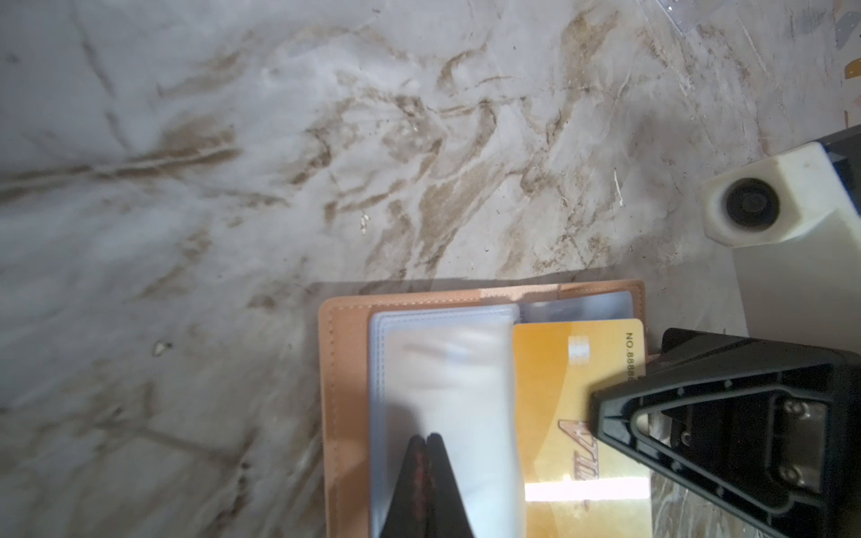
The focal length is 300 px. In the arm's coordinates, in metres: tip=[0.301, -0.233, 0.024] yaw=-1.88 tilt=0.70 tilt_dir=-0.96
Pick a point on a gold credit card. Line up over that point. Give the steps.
Gold credit card: at (587, 484)
Spot straight below the gripper: (402, 439)
Error right in the image ≈ 0.068 m
Error up in the image ≈ -0.021 m
Image right, in the arm's axes = (cos(yaw), sin(yaw)) = (cos(-1.88), sin(-1.88)) = (-0.304, -0.953)
Image up, in the arm's axes = (-sin(yaw), cos(yaw)) = (0.953, -0.304)
Move = error right × image right + error up × image up = 0.068 × (-0.304, -0.953) + (-0.021) × (0.953, -0.304) = (-0.041, -0.058) m
Target = tip + move = (0.301, -0.233) + (-0.041, -0.058) = (0.260, -0.291) m
Length of the move = √((-0.041)² + (-0.058)²) = 0.071 m
Already lined up (within 0.02 m)? 0.071 ≥ 0.02, so no
